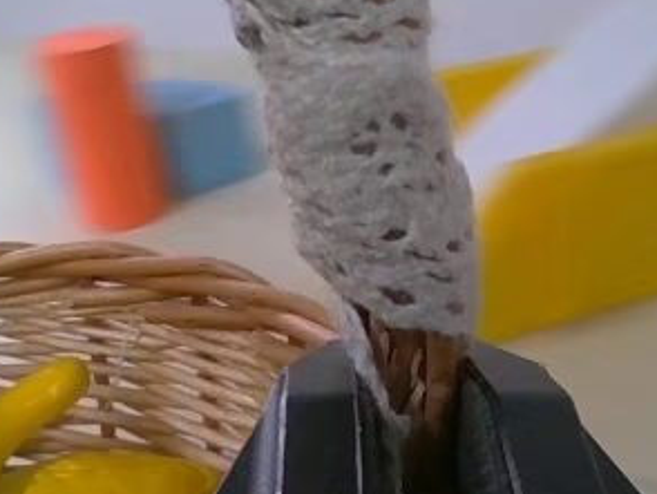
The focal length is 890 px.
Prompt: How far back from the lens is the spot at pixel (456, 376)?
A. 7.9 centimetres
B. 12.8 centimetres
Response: A. 7.9 centimetres

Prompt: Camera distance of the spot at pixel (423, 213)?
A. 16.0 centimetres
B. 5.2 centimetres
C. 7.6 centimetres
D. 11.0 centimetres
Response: C. 7.6 centimetres

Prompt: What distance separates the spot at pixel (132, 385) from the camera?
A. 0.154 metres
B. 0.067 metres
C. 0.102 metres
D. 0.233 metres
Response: D. 0.233 metres

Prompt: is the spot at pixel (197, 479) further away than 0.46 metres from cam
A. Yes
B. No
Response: B. No

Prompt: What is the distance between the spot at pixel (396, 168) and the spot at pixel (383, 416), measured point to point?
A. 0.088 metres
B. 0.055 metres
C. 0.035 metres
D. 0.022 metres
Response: D. 0.022 metres

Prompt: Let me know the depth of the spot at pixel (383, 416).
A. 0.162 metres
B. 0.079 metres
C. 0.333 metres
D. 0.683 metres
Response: B. 0.079 metres

